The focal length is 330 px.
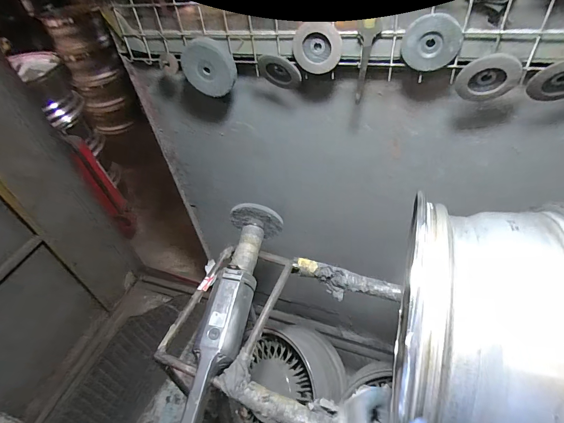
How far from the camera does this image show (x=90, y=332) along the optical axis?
144.2 centimetres

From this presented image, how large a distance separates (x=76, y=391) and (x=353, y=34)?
1.61m

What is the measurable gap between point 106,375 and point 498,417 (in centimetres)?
146.5

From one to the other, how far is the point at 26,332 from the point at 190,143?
3.333ft

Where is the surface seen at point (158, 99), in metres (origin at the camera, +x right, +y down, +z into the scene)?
(-0.329, -0.297, 0.880)

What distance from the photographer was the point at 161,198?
230.2 cm

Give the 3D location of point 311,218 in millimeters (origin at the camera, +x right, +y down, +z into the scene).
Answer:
(90, 20, 1007)

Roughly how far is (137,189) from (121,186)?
0.454 feet

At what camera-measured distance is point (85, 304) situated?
143.7cm

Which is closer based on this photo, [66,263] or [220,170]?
[220,170]

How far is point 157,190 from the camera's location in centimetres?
223.0

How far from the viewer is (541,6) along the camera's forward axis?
0.49m

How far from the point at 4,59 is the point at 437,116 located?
1.25 metres

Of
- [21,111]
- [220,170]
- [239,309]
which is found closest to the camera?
[239,309]

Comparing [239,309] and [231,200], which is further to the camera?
[231,200]

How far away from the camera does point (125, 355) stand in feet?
4.61

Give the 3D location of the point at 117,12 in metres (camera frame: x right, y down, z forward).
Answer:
(-0.359, -0.433, 0.723)

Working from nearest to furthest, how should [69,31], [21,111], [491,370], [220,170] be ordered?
[491,370] < [220,170] < [21,111] < [69,31]

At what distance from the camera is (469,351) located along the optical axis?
359 millimetres

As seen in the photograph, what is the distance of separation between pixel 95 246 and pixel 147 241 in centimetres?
39.0

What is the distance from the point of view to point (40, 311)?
4.251 ft

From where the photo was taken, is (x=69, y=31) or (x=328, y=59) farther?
(x=69, y=31)

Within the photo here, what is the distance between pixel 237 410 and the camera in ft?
3.40
